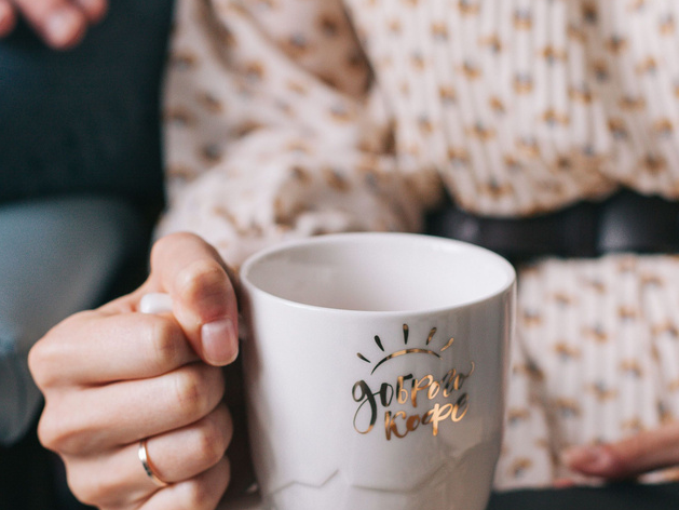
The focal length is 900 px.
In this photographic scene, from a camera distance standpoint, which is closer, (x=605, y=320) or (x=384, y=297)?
(x=384, y=297)

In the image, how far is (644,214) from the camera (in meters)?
0.76

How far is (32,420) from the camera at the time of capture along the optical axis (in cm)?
59

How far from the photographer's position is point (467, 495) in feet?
1.28

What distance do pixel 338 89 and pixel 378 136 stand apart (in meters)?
0.06

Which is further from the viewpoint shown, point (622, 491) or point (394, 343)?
point (622, 491)

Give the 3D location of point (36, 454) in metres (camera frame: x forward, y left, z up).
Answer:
(0.75, 0.25, -0.17)

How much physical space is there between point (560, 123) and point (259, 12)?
11.0 inches

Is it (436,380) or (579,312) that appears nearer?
(436,380)

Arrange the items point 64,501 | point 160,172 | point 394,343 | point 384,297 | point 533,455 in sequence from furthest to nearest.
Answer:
point 64,501 → point 160,172 → point 533,455 → point 384,297 → point 394,343

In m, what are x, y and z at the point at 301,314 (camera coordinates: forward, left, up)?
(0.35, 0.01, -0.02)

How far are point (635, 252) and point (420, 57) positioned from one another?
0.24 m

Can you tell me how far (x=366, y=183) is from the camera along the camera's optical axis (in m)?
0.74

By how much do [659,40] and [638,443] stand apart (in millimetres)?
346

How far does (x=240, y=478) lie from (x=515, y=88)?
0.42 m

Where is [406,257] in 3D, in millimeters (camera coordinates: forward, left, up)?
(427, -32, -1)

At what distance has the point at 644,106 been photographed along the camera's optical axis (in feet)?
2.37

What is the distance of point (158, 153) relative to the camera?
0.85m

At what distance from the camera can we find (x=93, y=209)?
29.0 inches

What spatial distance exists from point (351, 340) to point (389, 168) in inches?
18.0

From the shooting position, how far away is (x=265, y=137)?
0.79 meters

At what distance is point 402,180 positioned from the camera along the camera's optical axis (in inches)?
31.2

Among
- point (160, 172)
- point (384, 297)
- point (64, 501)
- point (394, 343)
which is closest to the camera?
point (394, 343)
